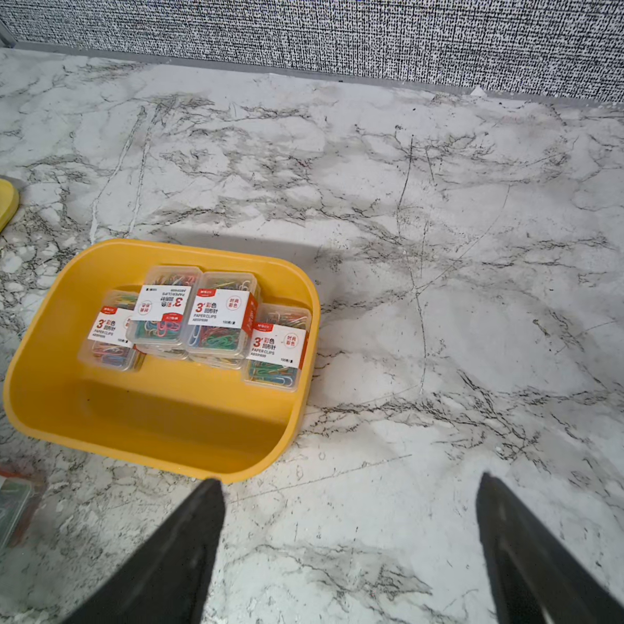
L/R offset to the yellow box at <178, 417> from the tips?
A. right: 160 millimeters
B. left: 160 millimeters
B
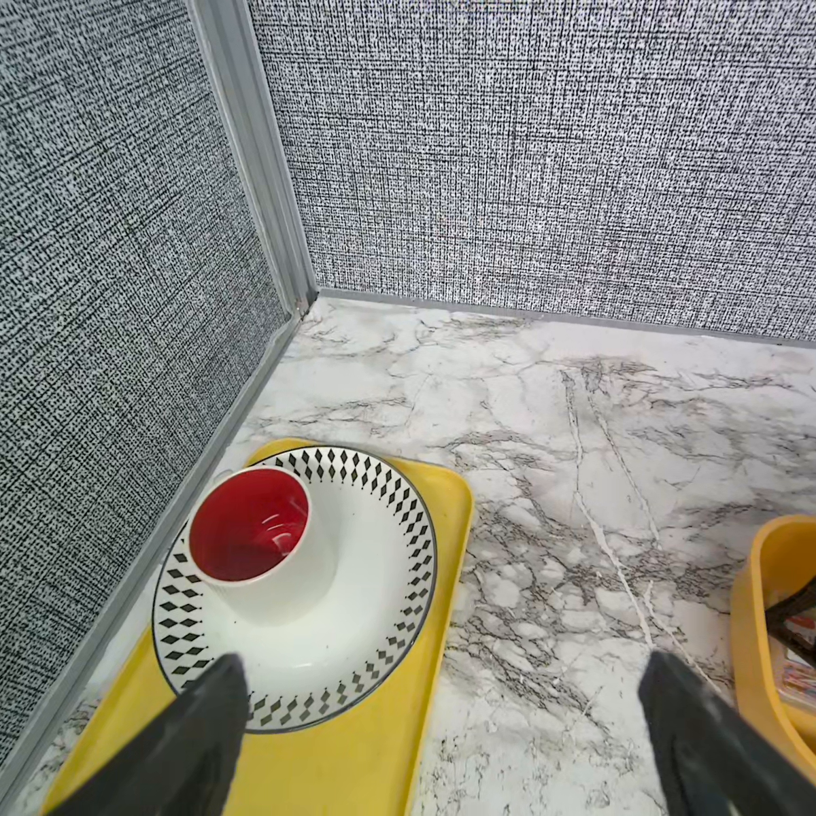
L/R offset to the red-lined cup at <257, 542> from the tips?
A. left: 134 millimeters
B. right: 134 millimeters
A
